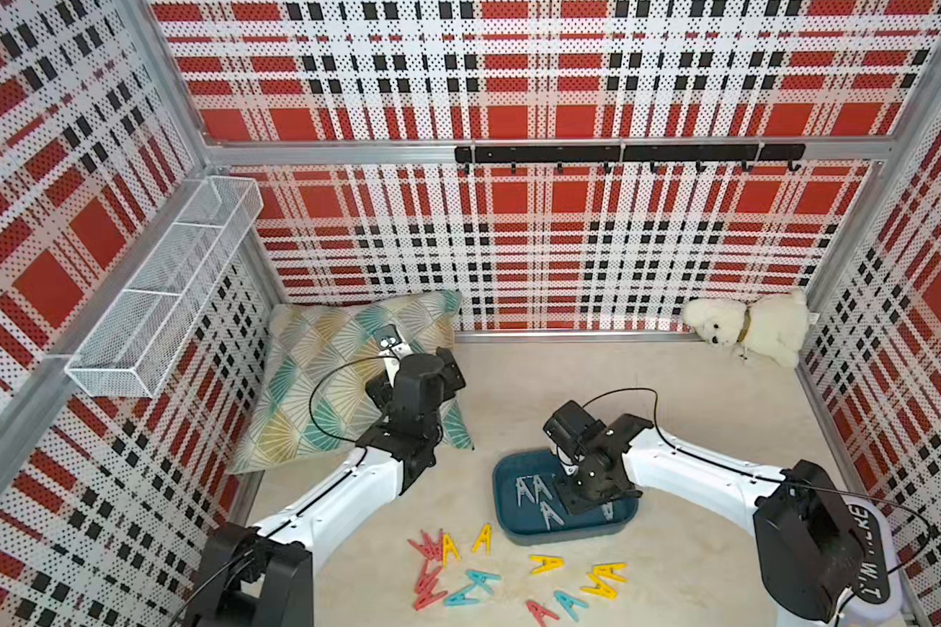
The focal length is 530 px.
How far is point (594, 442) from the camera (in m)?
0.662
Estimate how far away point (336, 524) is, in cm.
51.5
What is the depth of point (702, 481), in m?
0.559
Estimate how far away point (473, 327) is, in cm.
129.5
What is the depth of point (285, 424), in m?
0.923
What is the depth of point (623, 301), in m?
1.249
